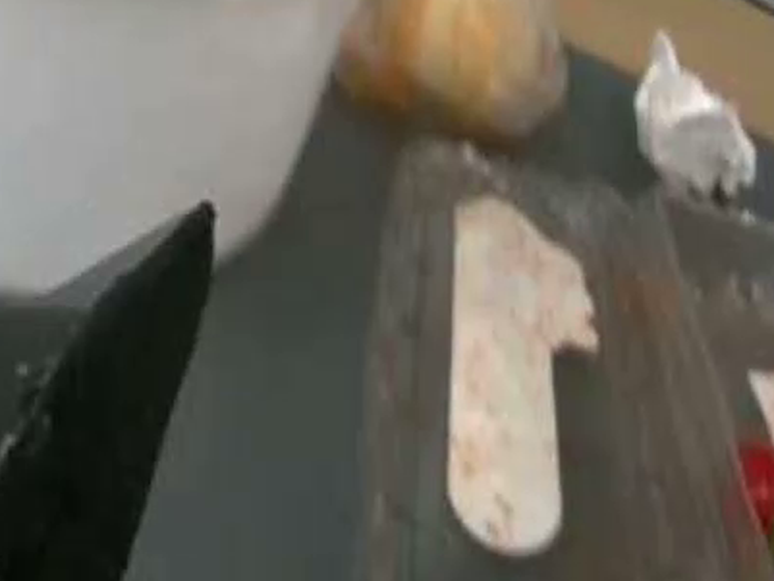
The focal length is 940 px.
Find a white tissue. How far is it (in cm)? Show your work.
Location: (693, 138)
Edge pixels: (641, 81), (740, 189)
Span in pixels = √((740 − 641)² + (189 − 81)²) = 147 px
Physical span ≈ 7.5 cm
Depth = focal length × physical span ÷ span in pixels = 940 × 7.5 ÷ 147 = 48.0 cm
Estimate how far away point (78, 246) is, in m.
0.247
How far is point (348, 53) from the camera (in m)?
0.416
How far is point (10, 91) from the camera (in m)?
0.216
